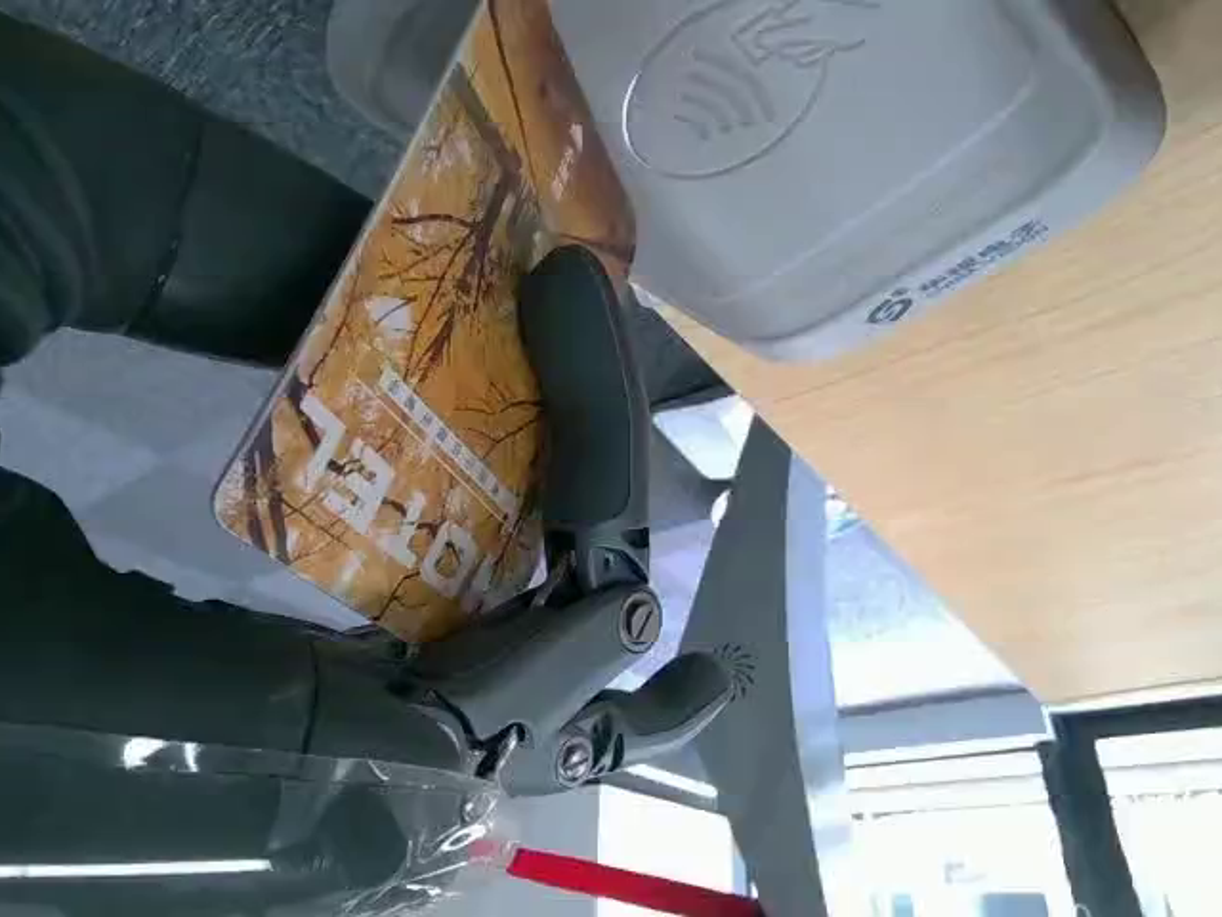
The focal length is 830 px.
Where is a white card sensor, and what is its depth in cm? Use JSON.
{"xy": [835, 136], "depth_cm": 12.6}
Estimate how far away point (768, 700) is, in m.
1.258
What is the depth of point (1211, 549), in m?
0.329
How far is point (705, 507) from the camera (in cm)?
194.3
